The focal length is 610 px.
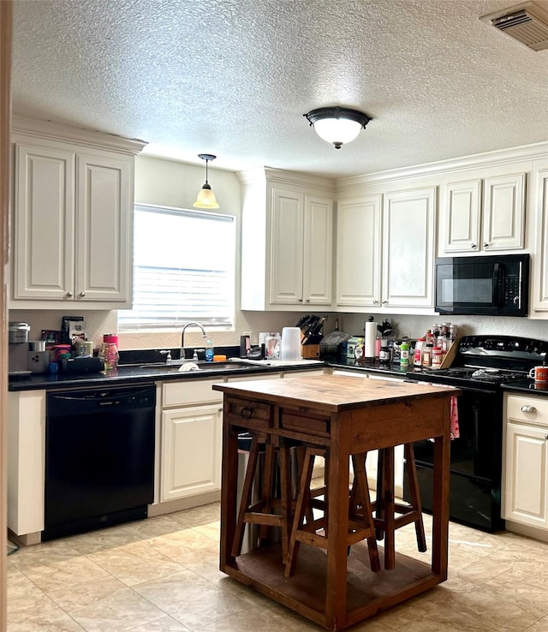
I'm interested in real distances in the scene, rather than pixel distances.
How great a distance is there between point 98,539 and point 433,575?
1.84m

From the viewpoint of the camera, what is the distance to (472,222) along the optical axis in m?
4.22

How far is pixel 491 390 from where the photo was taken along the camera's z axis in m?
3.64

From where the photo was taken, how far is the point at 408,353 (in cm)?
471

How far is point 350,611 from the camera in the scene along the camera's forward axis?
8.20 ft

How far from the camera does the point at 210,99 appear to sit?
3105 mm

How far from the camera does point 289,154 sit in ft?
14.0

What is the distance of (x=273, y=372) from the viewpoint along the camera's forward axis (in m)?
4.42

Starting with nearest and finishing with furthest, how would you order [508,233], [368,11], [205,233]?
[368,11] < [508,233] < [205,233]

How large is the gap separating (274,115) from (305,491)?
200cm

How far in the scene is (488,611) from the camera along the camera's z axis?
8.89 ft

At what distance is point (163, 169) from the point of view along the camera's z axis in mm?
4523

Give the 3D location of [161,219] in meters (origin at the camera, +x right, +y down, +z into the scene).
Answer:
(-0.84, -0.72, 4.56)

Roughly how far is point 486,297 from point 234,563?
2.38 meters

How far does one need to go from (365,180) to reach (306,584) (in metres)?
3.24

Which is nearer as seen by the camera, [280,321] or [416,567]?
[416,567]

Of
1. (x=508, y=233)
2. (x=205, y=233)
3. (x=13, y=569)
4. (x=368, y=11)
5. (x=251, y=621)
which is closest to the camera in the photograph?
(x=368, y=11)

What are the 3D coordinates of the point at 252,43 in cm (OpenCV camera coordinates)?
(-9, -108, 243)

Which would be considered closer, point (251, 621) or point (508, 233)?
point (251, 621)

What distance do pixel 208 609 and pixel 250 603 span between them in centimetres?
19

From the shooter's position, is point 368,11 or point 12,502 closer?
point 368,11

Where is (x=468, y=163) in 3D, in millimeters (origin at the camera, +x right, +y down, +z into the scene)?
(1346, -1056, 4219)

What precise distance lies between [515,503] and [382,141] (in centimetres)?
234
